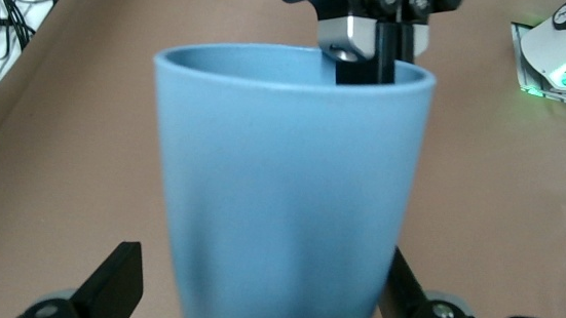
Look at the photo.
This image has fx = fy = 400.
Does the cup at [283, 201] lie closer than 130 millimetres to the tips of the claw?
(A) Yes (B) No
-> A
